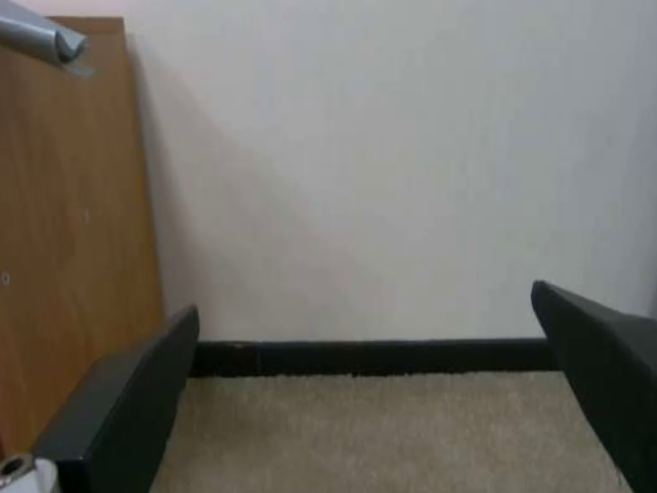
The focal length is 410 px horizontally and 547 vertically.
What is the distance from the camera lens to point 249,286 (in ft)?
2.219

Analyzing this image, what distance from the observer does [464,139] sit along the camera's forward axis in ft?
2.011

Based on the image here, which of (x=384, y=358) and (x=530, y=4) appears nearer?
(x=530, y=4)

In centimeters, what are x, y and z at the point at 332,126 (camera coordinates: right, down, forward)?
(0.7, -13.2, 60.6)

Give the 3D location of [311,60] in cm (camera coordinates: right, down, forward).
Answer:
(-2.3, -19.5, 58.0)

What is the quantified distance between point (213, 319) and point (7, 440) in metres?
0.351

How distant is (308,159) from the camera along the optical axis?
2.032 ft

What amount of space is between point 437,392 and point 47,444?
681 mm

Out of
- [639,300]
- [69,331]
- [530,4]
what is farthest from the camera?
[639,300]

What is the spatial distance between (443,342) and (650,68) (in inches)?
16.98

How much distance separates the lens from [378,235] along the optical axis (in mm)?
654

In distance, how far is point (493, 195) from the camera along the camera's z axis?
637 millimetres

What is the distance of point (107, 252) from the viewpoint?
50.7 centimetres

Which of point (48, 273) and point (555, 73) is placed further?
point (555, 73)

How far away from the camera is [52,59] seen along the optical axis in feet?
0.990

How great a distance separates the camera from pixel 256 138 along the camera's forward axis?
2.000 ft

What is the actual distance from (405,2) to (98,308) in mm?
489

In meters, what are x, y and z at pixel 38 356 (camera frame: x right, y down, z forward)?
(-0.273, 0.078, 0.386)

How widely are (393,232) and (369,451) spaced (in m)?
0.253

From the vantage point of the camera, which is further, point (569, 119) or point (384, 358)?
point (384, 358)

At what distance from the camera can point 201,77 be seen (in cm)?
58.5

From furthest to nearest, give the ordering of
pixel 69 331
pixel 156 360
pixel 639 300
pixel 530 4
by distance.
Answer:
pixel 639 300 > pixel 530 4 > pixel 69 331 > pixel 156 360

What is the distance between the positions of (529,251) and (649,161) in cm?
20.1
